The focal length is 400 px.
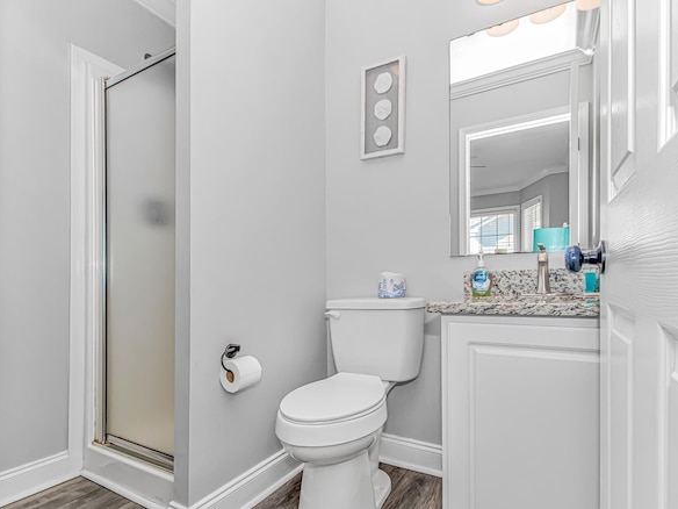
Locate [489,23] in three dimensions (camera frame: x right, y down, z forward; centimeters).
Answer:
(70, -107, 181)

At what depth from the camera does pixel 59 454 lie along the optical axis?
1829 mm

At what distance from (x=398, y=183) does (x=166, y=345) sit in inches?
52.2

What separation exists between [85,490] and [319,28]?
2523 millimetres

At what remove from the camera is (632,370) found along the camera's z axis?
52 cm

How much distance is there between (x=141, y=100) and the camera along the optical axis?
1.86m

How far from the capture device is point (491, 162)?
5.93 ft

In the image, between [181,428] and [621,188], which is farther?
[181,428]

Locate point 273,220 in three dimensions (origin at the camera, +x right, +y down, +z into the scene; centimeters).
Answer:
(-30, -16, 184)

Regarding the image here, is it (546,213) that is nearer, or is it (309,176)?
(546,213)

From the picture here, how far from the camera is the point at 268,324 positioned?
5.82ft

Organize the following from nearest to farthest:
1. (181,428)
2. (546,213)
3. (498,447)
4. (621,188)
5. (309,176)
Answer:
(621,188) < (498,447) < (181,428) < (546,213) < (309,176)

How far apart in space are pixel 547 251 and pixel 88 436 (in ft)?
7.37

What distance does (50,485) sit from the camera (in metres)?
1.76

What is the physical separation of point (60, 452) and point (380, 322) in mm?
1567

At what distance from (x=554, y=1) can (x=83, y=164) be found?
2.29 metres

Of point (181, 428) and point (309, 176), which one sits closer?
point (181, 428)

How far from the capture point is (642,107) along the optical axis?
1.51 feet

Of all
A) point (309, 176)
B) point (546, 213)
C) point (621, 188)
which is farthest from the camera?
point (309, 176)

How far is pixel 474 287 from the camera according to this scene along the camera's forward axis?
1675 mm

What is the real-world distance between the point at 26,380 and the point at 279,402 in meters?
1.09

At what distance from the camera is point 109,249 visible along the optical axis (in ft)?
6.44

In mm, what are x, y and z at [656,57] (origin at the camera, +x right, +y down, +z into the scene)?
(326, -202, 396)
